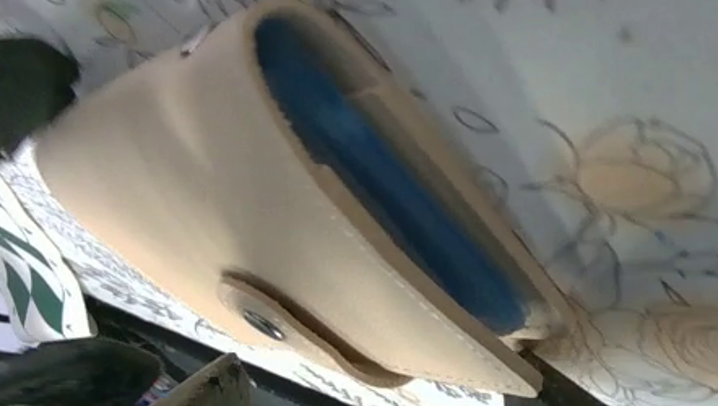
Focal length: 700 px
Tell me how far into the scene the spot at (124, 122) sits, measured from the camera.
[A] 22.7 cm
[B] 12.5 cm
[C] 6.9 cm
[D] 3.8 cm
B
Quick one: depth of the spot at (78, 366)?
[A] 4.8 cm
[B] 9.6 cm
B
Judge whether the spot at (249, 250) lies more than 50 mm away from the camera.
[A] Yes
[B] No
A
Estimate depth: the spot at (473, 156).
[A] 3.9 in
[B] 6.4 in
A
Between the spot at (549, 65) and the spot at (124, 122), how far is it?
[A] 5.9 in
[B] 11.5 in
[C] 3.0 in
C
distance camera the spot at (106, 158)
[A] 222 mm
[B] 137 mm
B
